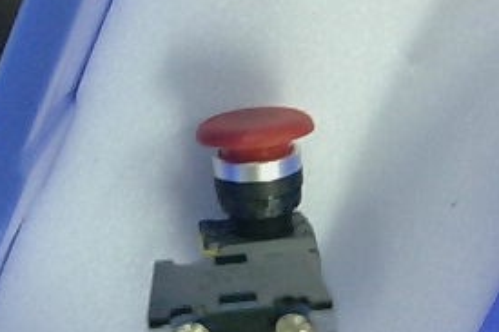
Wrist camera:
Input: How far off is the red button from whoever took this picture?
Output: About 0.263 m
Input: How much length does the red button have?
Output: About 0.035 m
